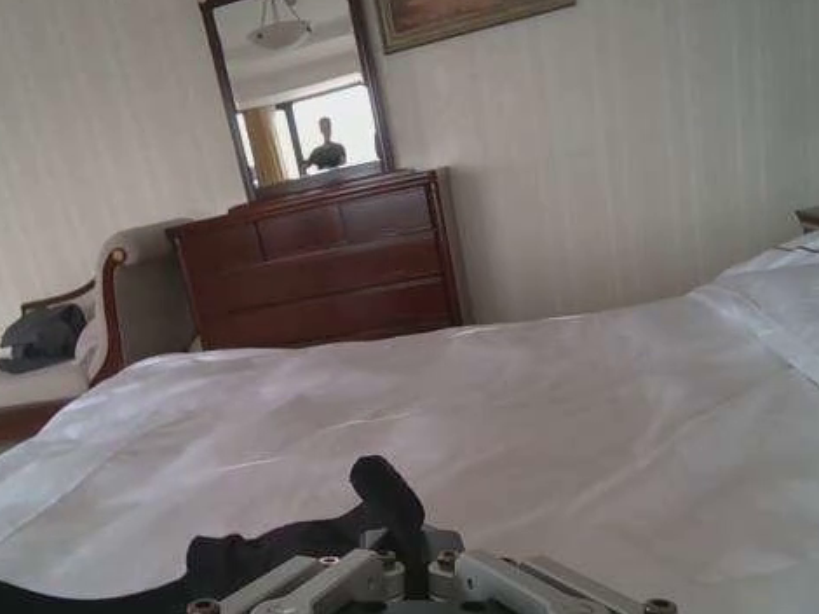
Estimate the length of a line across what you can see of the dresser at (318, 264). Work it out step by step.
Real span: about 113.1 cm
Edges: (187, 285), (449, 245)
Span in pixels = sqrt((449 - 187)^2 + (285 - 245)^2) = 265 px
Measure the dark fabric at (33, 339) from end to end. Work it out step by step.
Real span: about 37.3 cm
Edges: (5, 347), (84, 327)
Span in pixels = sqrt((84 - 5)^2 + (347 - 327)^2) = 81 px
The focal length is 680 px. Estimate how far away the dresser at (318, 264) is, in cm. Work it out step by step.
Depth = focal length * real span / span in pixels = 680 * 113.1 / 265 = 290.2 cm
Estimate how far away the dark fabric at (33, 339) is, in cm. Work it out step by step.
Depth = focal length * real span / span in pixels = 680 * 37.3 / 81 = 313.1 cm
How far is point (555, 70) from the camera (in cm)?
283.0
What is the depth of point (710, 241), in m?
2.925
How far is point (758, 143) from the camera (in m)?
2.768
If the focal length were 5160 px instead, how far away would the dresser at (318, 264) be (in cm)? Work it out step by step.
Depth = focal length * real span / span in pixels = 5160 * 113.1 / 265 = 2202.2 cm
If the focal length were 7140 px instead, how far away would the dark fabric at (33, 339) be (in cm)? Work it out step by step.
Depth = focal length * real span / span in pixels = 7140 * 37.3 / 81 = 3287.9 cm
